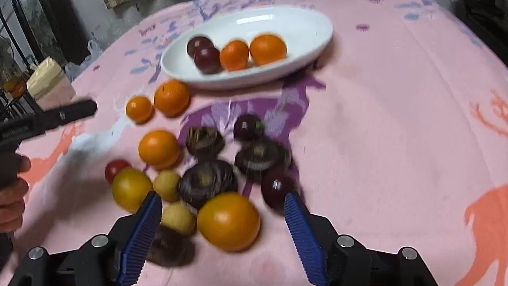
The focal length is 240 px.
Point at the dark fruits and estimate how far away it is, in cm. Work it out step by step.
Pixel: (206, 180)
Edges: (178, 194), (232, 169)
Apparent span = √((232 − 178)² + (194 − 169)²) = 60 px
Real span ≈ 4.5 cm
Depth = focal length × real span ÷ apparent span = 240 × 4.5 ÷ 60 = 18.0 cm
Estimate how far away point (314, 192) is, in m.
0.156
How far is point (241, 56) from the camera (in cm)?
26.4
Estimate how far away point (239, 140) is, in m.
0.204
